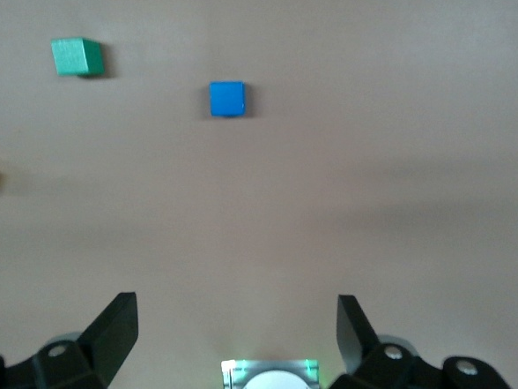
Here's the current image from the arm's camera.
In the wrist view, the vertical jog that puts the tool tip in line with the blue cube at pixel (x=227, y=93) is 14 cm up.
Seen from the wrist camera, the blue cube at pixel (x=227, y=93) is offset from the fingertips by 4 cm to the left.
The blue cube at pixel (x=227, y=93) has a depth from the camera of 50 cm.
